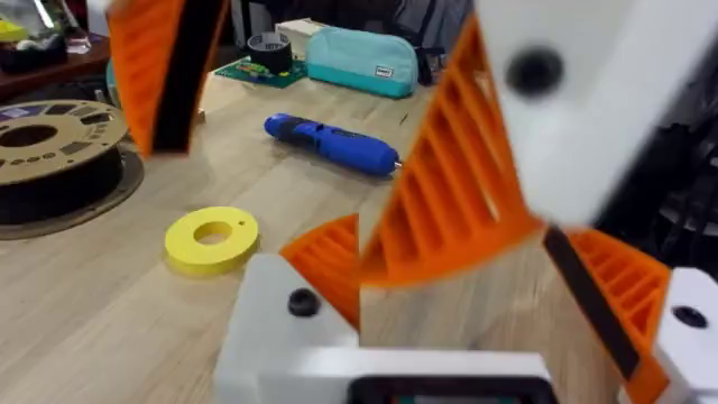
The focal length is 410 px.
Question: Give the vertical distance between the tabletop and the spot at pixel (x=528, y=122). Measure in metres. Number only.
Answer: 0.250

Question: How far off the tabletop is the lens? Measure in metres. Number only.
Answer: 0.281

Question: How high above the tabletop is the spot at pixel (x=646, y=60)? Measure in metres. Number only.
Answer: 0.264

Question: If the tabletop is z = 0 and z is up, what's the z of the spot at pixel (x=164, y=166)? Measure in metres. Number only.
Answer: 0.000

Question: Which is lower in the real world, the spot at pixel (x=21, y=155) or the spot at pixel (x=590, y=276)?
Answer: spot at pixel (x=21, y=155)

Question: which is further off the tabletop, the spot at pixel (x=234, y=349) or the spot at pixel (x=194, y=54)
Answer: spot at pixel (x=194, y=54)

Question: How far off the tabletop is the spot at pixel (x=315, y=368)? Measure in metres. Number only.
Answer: 0.205

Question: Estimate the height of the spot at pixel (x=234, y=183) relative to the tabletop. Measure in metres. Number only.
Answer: 0.000

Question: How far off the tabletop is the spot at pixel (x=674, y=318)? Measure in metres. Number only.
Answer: 0.176

